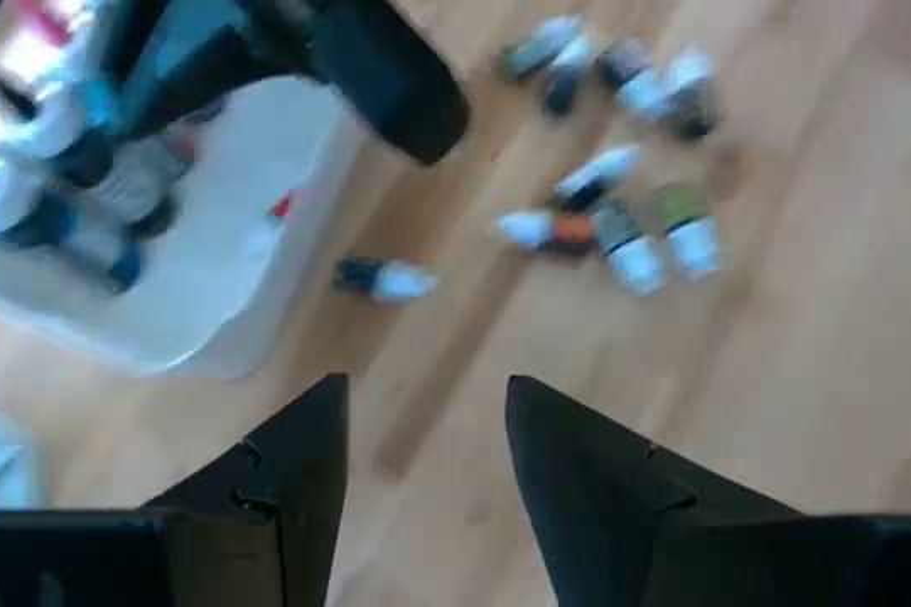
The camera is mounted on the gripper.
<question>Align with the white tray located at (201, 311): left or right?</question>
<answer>left</answer>
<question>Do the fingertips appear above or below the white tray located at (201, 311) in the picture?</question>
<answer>below</answer>
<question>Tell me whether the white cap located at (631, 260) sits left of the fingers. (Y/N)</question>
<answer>N</answer>
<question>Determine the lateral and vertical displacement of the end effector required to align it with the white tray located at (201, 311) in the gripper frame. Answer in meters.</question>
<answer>left by 0.113 meters; down by 0.048 meters</answer>
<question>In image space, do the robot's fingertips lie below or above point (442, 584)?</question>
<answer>above</answer>
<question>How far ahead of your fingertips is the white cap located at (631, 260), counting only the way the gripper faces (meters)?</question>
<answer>0.166 meters</answer>
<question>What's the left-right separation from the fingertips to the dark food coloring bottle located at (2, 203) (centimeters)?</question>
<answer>left by 16.6 centimeters</answer>
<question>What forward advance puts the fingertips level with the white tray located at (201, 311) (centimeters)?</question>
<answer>18.4 centimeters</answer>
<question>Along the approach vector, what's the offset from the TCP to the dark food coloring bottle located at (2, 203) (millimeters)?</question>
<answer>123 millimeters</answer>
